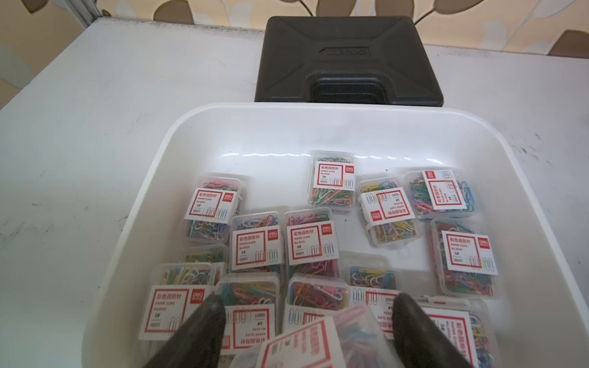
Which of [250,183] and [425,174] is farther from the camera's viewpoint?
[250,183]

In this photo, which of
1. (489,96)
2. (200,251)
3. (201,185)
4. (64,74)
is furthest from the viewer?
(64,74)

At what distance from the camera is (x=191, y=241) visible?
0.252 metres

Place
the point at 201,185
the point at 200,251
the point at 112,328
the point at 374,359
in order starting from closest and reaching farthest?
the point at 374,359 → the point at 112,328 → the point at 200,251 → the point at 201,185

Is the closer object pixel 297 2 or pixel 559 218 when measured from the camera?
pixel 559 218

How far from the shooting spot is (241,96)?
37.4cm

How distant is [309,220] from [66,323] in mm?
251

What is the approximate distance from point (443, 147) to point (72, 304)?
1.386 ft

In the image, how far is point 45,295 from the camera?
0.255 metres

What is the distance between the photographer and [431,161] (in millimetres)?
274

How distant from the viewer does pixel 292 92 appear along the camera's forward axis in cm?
27.7

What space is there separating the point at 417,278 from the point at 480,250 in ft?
0.213

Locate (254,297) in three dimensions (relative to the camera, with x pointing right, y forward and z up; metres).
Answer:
(-0.032, 0.192, -0.085)

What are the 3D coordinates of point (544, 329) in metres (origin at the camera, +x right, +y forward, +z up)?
(0.199, 0.176, -0.109)

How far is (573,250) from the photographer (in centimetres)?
23.2

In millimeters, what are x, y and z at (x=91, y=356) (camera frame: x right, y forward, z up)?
(-133, 165, -106)

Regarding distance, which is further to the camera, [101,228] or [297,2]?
[297,2]

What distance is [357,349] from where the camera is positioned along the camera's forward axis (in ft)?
0.225

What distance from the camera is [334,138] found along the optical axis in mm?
273

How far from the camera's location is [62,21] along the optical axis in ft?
1.642

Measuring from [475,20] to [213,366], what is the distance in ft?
1.857

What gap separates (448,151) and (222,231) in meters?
0.268

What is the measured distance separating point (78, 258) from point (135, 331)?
132 mm
